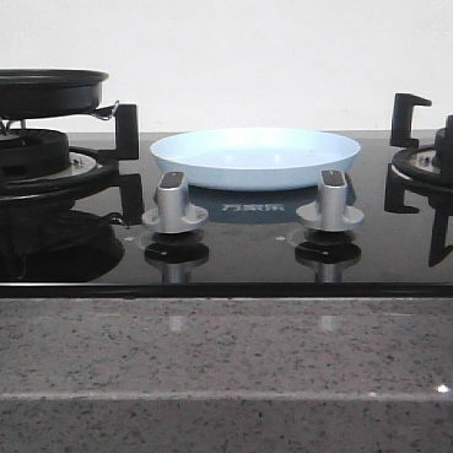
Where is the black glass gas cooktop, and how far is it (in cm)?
(252, 244), 84.8 cm
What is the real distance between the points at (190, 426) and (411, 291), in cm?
14.0
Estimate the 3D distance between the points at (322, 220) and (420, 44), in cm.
51.0
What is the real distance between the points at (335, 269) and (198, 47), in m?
0.500
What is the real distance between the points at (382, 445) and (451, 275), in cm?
66.8
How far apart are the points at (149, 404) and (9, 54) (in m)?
0.679
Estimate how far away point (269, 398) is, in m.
0.234
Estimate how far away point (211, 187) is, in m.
0.470
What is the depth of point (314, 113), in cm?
77.6
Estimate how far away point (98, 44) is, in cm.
75.4
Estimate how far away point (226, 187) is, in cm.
46.4
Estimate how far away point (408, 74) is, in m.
0.759
